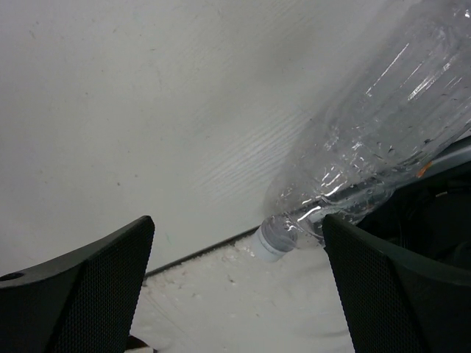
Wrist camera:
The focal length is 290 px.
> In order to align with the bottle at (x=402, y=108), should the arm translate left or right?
right
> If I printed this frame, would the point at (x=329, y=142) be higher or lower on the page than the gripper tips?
higher
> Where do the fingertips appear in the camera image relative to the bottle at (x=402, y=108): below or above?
below
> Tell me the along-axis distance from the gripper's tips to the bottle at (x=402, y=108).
about 75mm
